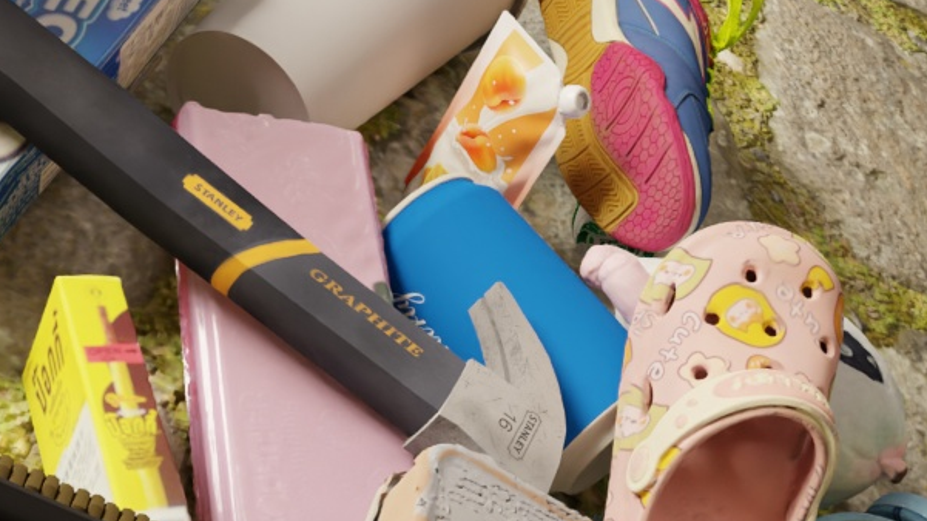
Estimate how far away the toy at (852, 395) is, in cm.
69.0
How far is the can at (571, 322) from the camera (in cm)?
65.6
